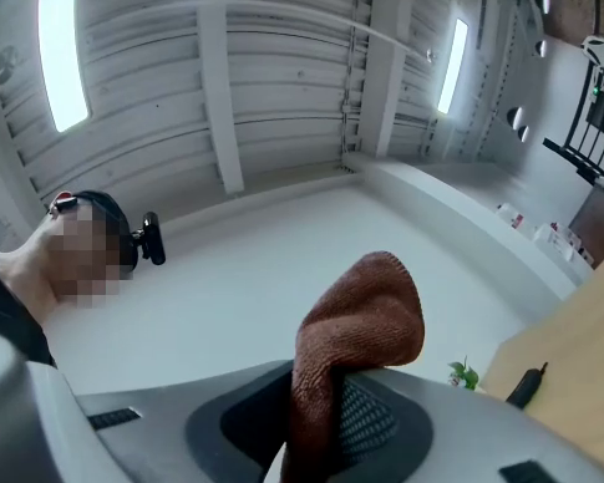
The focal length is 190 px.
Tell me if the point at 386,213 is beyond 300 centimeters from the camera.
No
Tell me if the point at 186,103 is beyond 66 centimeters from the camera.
Yes
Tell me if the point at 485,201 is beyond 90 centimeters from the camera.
Yes
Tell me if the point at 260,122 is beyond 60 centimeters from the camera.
Yes
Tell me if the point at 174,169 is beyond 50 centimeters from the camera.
Yes
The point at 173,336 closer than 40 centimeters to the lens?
No
